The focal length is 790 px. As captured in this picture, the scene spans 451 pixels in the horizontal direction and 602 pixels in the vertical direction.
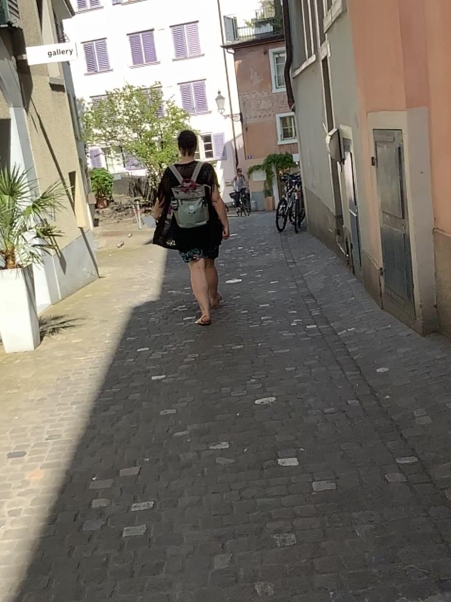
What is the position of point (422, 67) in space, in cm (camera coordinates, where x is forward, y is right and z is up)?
(468, 115, 136)

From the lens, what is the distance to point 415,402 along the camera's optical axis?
4.10 meters

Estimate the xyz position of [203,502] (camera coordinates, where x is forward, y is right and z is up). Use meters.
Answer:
(3.21, -0.09, -0.82)

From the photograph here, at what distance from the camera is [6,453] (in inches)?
159

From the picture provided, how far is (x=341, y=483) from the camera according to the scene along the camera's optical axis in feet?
10.7

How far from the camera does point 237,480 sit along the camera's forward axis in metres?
3.40

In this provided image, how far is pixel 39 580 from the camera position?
2.72 metres

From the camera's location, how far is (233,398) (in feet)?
14.8

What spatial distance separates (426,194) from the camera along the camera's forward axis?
4954mm

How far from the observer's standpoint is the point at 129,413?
4458 millimetres

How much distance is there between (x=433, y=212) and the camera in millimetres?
4877

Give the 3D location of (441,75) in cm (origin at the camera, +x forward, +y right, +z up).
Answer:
(443, 119, 125)
